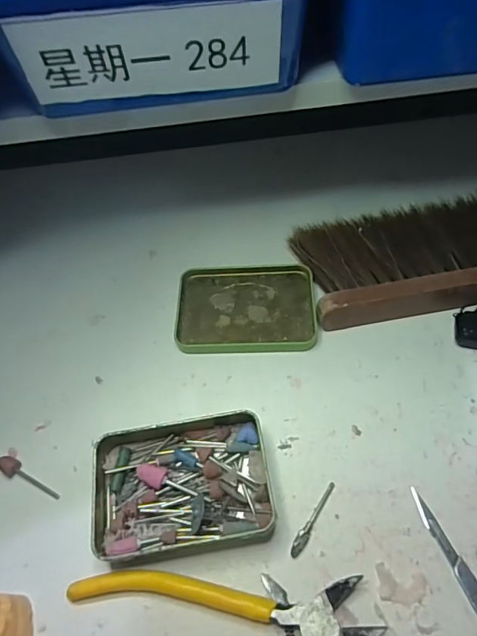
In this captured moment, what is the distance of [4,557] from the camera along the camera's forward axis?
25.0 cm

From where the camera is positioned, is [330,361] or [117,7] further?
[330,361]

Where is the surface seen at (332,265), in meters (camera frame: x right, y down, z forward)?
(0.066, -0.037, 0.313)

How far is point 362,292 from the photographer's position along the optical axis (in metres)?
0.294

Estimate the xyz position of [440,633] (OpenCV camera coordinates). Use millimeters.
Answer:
(98, 152, 216)

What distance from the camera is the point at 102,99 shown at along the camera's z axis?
21.9cm

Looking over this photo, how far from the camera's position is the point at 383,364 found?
29.5 centimetres

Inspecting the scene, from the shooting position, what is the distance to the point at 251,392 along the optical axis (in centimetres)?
29.0

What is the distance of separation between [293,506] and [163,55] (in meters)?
0.240

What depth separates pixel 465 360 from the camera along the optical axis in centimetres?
29.2

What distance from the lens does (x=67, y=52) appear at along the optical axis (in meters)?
0.197

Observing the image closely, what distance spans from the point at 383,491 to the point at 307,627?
80 mm

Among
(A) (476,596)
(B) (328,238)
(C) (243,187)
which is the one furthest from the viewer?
(C) (243,187)

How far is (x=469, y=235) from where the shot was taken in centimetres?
32.0

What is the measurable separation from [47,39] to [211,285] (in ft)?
0.611

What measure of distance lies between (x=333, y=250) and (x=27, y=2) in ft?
0.733

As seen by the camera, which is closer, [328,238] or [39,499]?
[39,499]

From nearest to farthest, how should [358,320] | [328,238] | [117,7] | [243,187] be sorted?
1. [117,7]
2. [358,320]
3. [328,238]
4. [243,187]

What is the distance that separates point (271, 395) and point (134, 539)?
11.4 centimetres

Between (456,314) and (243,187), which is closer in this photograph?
(456,314)

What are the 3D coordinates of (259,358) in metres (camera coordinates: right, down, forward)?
(0.014, 0.028, 0.302)

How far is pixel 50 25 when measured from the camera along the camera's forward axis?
0.187 metres

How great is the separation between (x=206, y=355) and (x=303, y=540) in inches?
5.02
